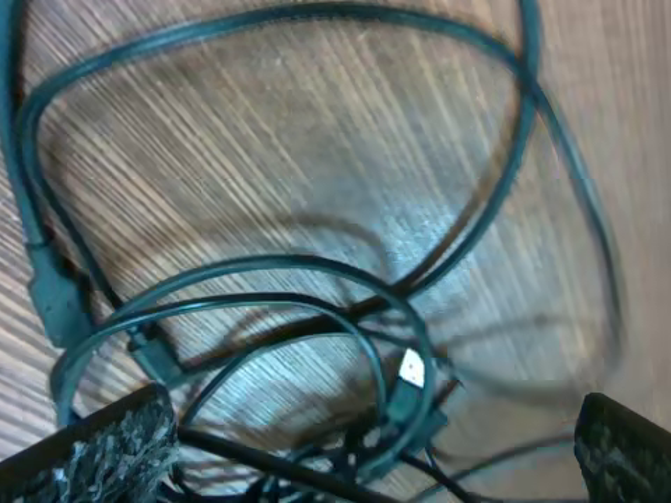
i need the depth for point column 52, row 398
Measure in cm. 15.6
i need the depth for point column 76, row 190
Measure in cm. 11.7
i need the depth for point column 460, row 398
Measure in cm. 19.4
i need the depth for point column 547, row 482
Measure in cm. 26.0
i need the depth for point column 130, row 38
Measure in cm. 10.0
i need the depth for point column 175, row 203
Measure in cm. 12.3
